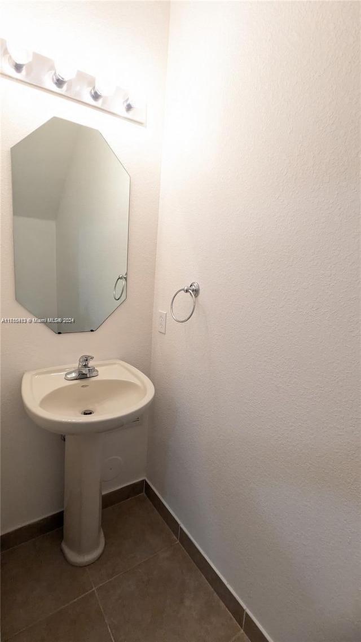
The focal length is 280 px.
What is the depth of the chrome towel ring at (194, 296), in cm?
117.1
